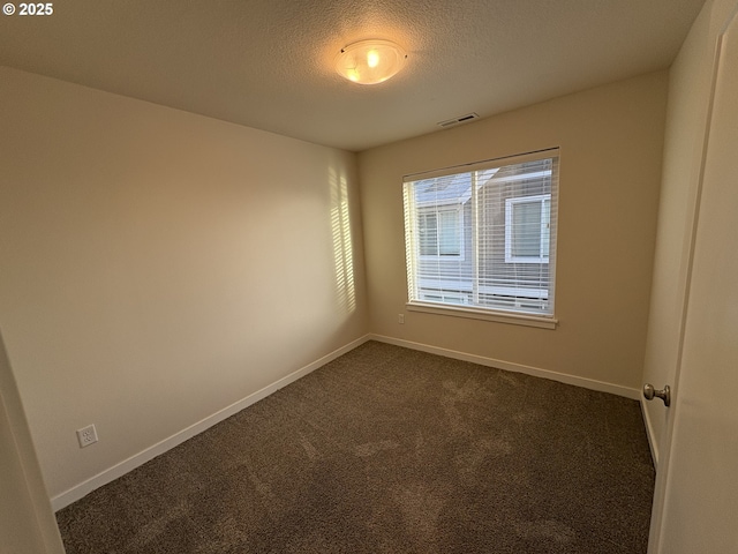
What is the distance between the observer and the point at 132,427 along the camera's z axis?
203cm

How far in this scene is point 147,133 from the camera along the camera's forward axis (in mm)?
2014

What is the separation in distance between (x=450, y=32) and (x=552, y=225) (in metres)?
1.72

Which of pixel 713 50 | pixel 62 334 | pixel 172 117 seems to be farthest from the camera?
pixel 172 117

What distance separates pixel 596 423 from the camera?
2152 millimetres

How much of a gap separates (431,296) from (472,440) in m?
1.67

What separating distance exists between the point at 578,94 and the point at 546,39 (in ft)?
3.13

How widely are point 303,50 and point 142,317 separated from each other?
1883 millimetres

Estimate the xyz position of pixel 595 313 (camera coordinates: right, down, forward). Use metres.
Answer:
(1.79, 0.29, 2.47)

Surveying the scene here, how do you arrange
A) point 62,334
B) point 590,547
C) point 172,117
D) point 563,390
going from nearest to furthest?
1. point 590,547
2. point 62,334
3. point 172,117
4. point 563,390

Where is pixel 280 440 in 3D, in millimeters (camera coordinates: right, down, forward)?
(-623, 1152, 2205)

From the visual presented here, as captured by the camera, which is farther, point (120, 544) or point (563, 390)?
point (563, 390)

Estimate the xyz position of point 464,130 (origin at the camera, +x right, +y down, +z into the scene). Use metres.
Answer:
(0.87, -1.34, 2.86)

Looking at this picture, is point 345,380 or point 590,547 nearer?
point 590,547

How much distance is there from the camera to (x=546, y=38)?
1.59 metres

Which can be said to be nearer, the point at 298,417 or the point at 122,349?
the point at 122,349

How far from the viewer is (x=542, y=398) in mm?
2484

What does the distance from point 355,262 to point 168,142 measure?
2.14 meters

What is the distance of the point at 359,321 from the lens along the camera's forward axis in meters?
3.86

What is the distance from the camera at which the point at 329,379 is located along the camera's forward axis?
10.0ft

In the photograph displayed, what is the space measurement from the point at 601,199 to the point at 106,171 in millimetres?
3322

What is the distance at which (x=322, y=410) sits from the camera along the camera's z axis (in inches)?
99.8

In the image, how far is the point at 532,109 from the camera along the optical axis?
2.50m
